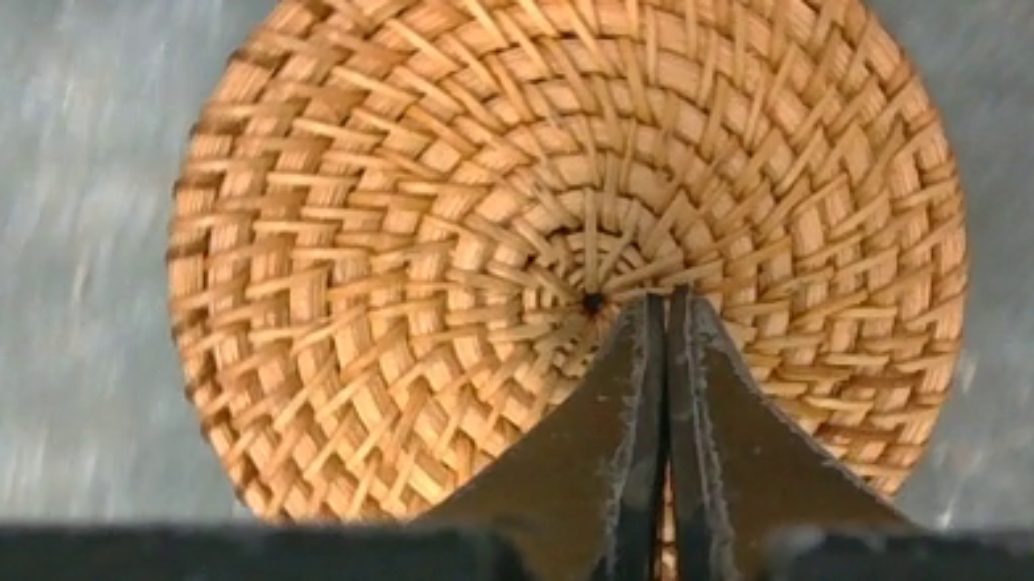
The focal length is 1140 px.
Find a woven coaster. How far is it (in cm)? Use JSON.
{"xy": [565, 109], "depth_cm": 14.9}
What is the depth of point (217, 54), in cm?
14.7
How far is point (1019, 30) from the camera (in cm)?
16.5
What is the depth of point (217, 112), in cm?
14.4
